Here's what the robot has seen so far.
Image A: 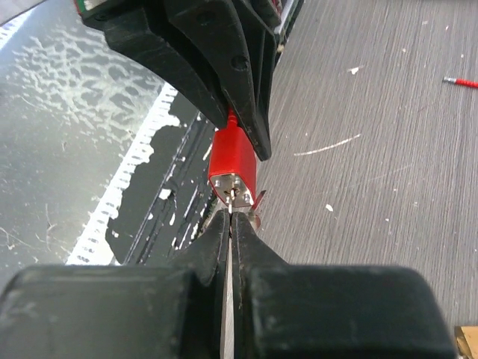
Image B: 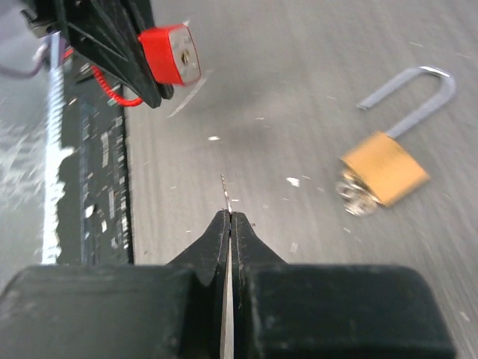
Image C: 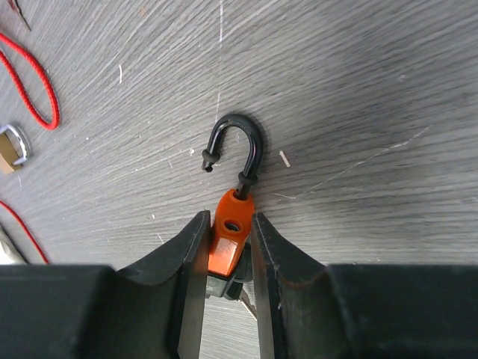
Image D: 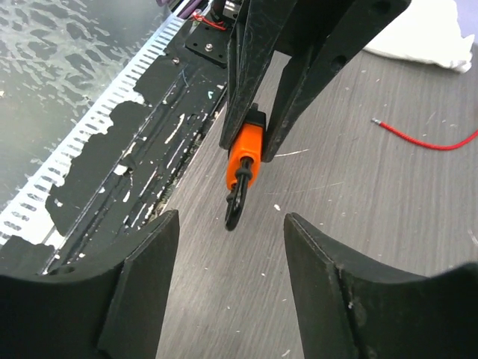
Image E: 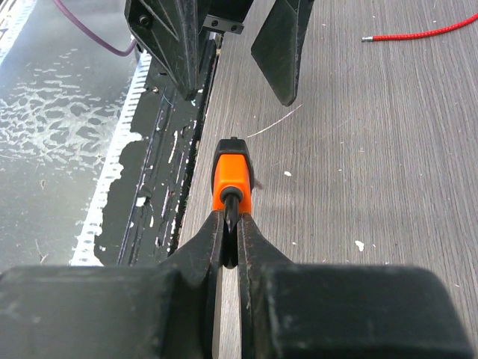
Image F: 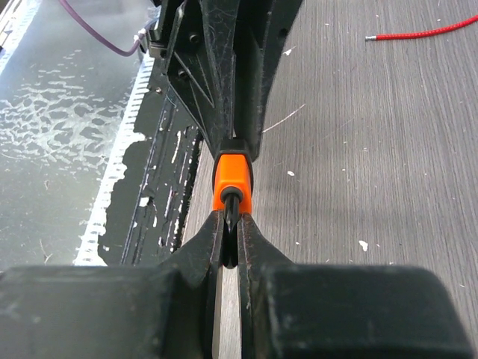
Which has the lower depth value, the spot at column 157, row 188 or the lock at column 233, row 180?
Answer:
the lock at column 233, row 180
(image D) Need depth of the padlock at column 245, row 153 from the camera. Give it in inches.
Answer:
7.1 inches
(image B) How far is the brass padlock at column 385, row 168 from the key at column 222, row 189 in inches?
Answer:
6.2 inches
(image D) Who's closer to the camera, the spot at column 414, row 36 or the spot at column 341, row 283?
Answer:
the spot at column 341, row 283
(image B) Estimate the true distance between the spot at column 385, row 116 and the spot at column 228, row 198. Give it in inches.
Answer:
6.9 inches
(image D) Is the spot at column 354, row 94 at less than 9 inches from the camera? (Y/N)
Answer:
N
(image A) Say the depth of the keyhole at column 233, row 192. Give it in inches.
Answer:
5.6 inches
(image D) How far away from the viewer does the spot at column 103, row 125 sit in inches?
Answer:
13.6 inches
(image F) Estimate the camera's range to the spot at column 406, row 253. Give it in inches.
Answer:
10.6 inches
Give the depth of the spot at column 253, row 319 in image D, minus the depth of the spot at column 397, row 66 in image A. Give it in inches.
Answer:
-2.8 inches
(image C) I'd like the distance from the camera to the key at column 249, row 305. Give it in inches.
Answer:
8.6 inches
